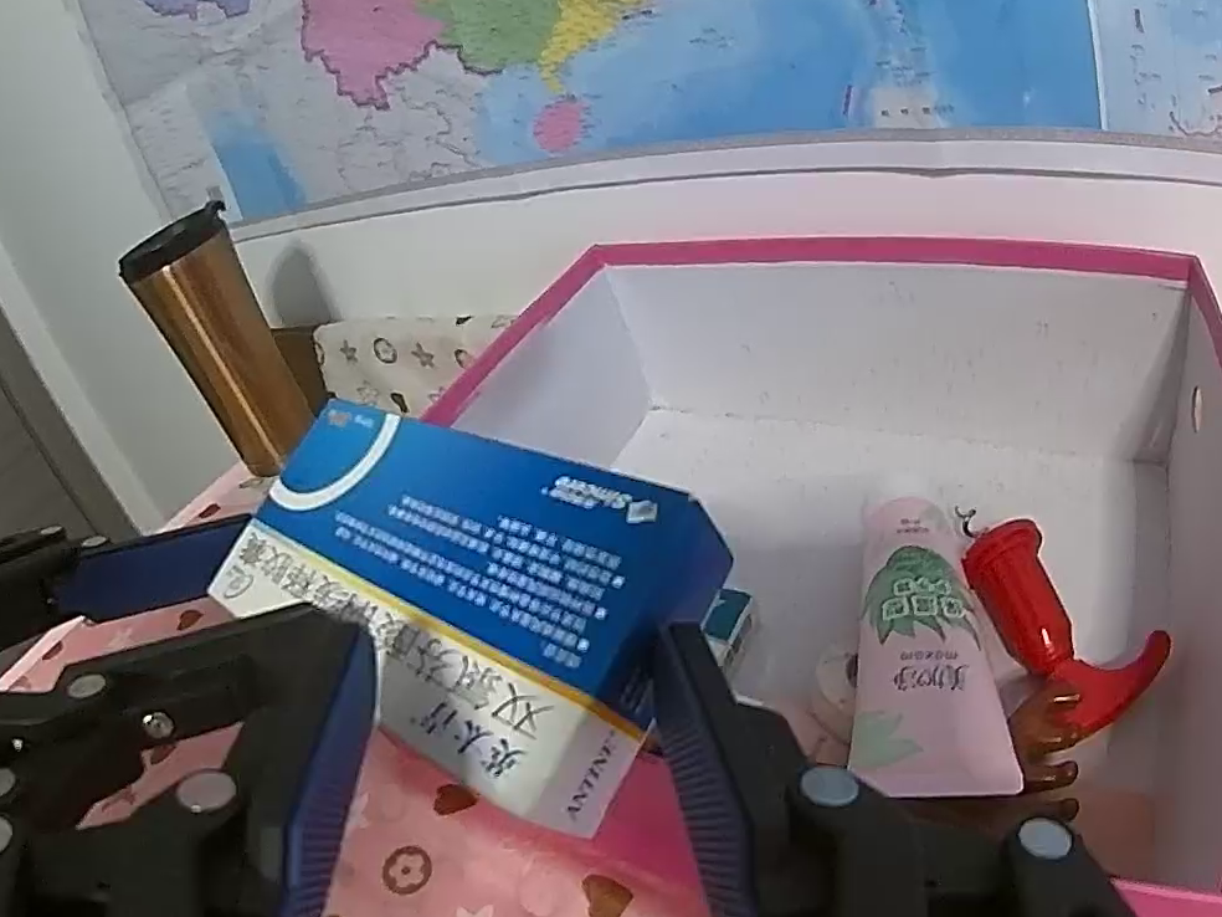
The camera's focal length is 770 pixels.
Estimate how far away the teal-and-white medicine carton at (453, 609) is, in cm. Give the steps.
Physical size: about 5.8 cm
Endpoints: (390, 733), (533, 453)
Size in pixels = sqrt((533 - 390)^2 + (733 - 453)^2) = 314 px
Distance from the camera = focal length * physical size / size in pixels = 770 * 5.8 / 314 = 14.2 cm
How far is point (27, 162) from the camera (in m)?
0.876
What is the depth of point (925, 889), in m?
0.062
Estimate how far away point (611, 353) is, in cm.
39.7
